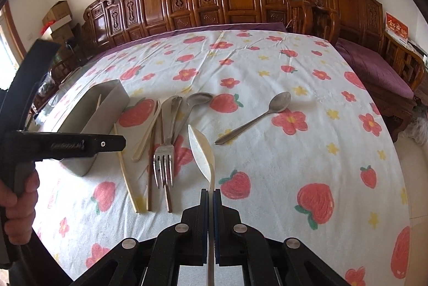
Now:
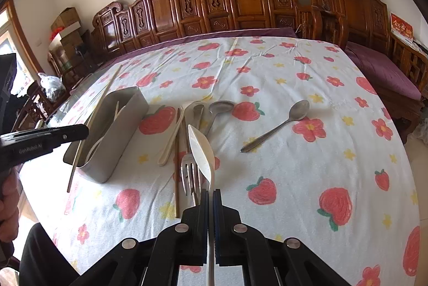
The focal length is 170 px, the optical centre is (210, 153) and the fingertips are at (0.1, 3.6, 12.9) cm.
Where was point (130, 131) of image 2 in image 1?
[110, 124]
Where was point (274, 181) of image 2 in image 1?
[249, 175]
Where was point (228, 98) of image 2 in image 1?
[207, 90]
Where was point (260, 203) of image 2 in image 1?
[233, 198]
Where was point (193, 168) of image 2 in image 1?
[165, 160]
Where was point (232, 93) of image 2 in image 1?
[212, 85]
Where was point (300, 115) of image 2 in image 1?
[280, 107]
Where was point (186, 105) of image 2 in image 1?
[166, 97]
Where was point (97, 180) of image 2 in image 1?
[77, 174]
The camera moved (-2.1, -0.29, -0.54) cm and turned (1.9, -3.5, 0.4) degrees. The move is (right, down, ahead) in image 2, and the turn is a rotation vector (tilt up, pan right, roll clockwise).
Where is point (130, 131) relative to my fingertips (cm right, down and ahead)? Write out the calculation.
In image 1: (110, 124)
Lens distortion: too large to triangulate
Depth ≈ 29.9 cm
Right of the camera ≈ -15.3 cm
Down from the camera ≈ -4.2 cm
From the fingertips = (right, down, depth) - fingertips = (-15.3, -4.2, 29.9) - (0.1, 3.6, 12.9) = (-15.4, -7.8, 17.0) cm
Between the fingers? no
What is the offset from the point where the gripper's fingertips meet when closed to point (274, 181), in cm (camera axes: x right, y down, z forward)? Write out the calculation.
In image 1: (249, 175)
Lens distortion: too large to triangulate
Depth ≈ 19.4 cm
Right of the camera ≈ 7.8 cm
Down from the camera ≈ 3.5 cm
From the fingertips = (right, down, depth) - fingertips = (7.8, 3.5, 19.4) - (0.1, 3.6, 12.9) = (7.7, -0.1, 6.5) cm
Between the fingers? no
